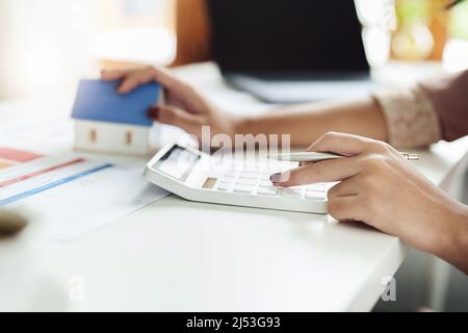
distance from camera to the white calculator at (x=232, y=181): 81 cm
viewer distance to the small house model at (x=113, y=118): 92 cm
more distant: the white pen at (x=320, y=156) or the spot at (x=99, y=100): the spot at (x=99, y=100)
the spot at (x=421, y=218) depth from viewpoint: 73 cm
